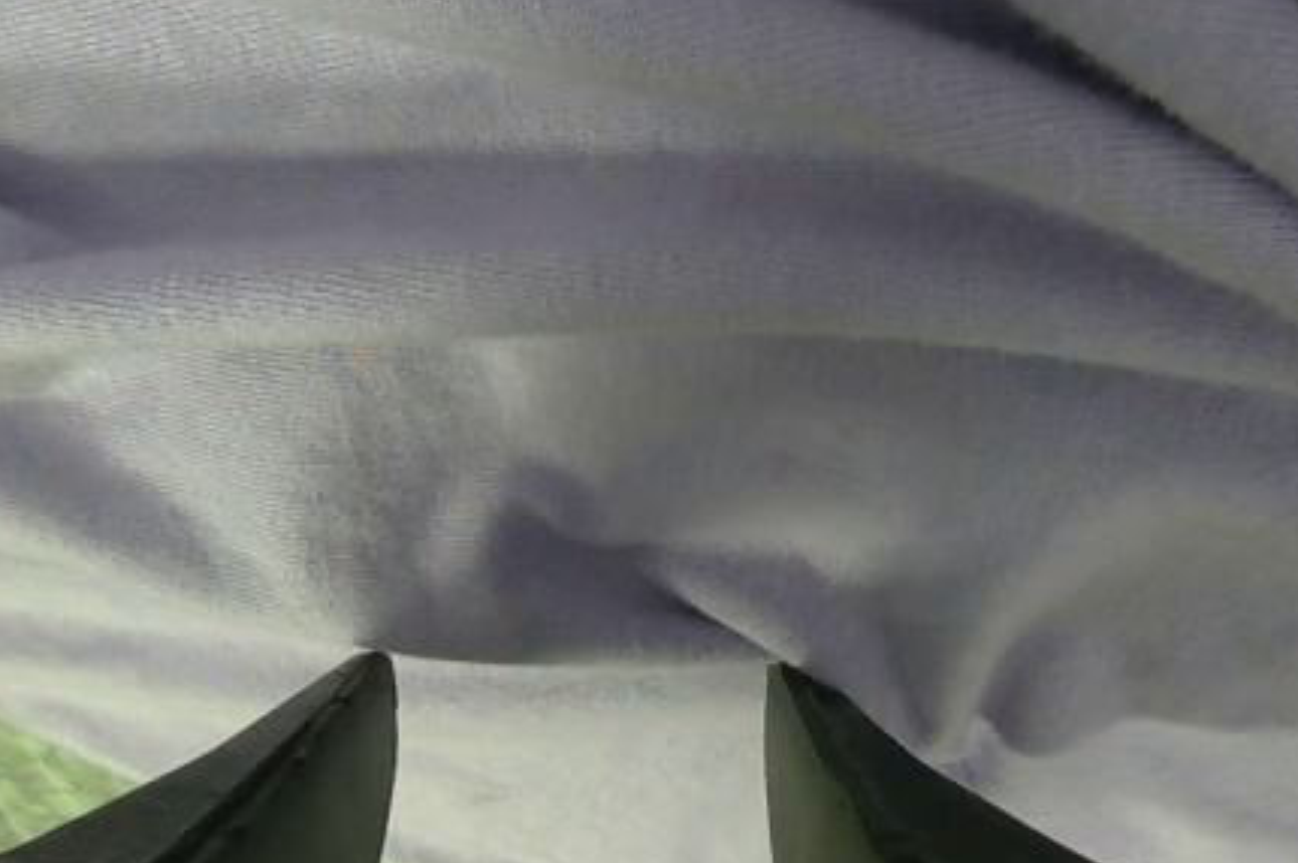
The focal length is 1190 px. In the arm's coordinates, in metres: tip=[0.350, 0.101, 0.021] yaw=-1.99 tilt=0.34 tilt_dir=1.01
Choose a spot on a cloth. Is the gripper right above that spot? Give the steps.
Cloth: pixel (590, 267)
Where the gripper would land: (595, 640)
Gap right in the picture ≈ 0.001 m
Gap up in the picture ≈ 0.057 m
Picture right, in the arm's axes = (cos(yaw), sin(yaw)) = (cos(-1.99), sin(-1.99)) = (-0.407, -0.913)
Picture up, in the arm's axes = (-sin(yaw), cos(yaw)) = (0.913, -0.407)
Move = gap right * picture right + gap up * picture up = 0.001 * (-0.407, -0.913) + 0.057 * (0.913, -0.407) = (0.052, -0.024) m
Target = tip + move = (0.350, 0.101) + (0.052, -0.024) = (0.402, 0.077) m
Length of the move = sqrt(0.052^2 + (-0.024)^2) = 0.057 m
Lined up (within 0.02 m)? 0.057 >= 0.02, so no
